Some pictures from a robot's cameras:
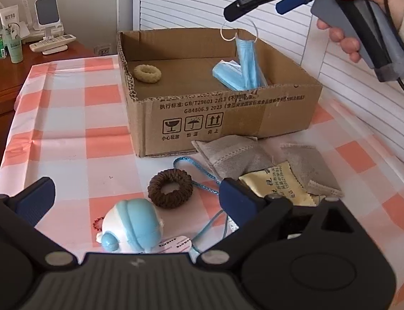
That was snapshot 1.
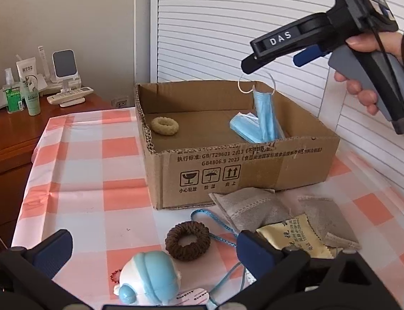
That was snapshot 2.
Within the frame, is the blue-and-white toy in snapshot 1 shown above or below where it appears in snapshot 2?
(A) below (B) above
(B)
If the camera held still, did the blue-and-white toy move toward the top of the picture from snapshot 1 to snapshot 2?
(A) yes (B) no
(B)
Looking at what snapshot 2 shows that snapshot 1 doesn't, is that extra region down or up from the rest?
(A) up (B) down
(A)
